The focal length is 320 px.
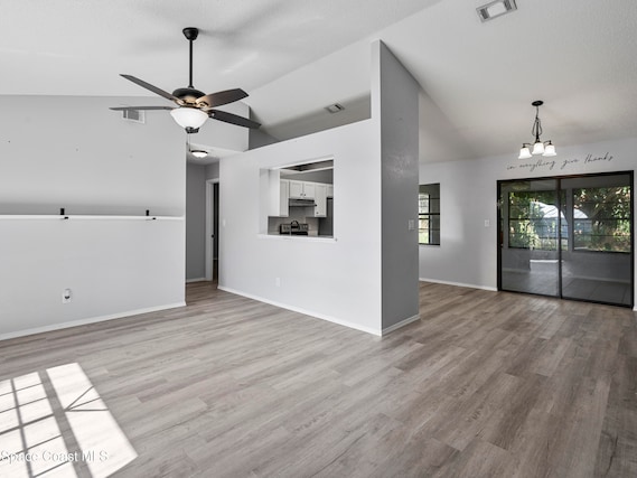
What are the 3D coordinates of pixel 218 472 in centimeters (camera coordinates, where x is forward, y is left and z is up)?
(167, 51, -120)

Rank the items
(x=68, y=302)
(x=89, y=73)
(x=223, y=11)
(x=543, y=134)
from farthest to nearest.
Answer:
(x=543, y=134) > (x=68, y=302) > (x=89, y=73) > (x=223, y=11)

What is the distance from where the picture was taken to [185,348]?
3.30 metres

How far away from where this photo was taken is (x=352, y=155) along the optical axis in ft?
13.0

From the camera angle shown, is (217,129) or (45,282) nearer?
(45,282)

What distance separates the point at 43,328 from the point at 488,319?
5534 mm

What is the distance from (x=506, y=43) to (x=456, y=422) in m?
3.56

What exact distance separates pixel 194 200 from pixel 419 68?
524cm

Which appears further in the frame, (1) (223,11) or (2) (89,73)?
(2) (89,73)

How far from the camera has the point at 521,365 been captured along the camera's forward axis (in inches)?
117

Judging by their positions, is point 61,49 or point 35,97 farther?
point 35,97

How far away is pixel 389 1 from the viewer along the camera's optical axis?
2.99 m

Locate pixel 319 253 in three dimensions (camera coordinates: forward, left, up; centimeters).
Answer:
(440, -1, -20)

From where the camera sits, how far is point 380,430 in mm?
2028

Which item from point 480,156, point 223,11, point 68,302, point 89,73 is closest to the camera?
point 223,11

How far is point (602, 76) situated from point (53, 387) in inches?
237

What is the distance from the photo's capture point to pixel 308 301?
180 inches

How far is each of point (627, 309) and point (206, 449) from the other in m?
6.01

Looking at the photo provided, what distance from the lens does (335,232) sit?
4183 millimetres

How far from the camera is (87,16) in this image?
8.00 ft

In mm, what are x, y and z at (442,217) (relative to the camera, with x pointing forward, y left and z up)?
(6924, -2633, 450)

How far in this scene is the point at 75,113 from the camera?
3.95 metres

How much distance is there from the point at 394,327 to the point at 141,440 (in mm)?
2799
